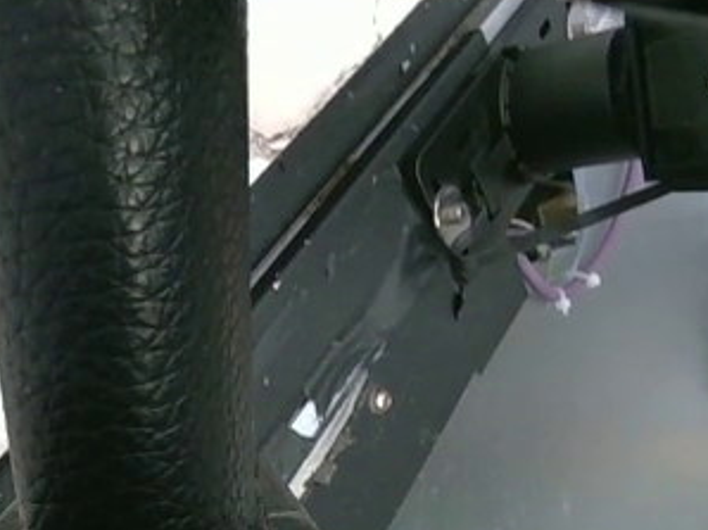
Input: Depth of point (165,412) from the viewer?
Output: 7.7cm
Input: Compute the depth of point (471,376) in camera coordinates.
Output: 46.4cm
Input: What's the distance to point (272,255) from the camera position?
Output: 35.9cm
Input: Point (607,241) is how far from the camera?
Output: 59.2cm
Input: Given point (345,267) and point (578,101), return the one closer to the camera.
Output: point (345,267)
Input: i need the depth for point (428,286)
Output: 43.8cm
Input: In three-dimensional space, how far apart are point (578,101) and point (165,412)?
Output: 40.8cm
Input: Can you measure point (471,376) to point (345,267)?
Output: 10.8cm
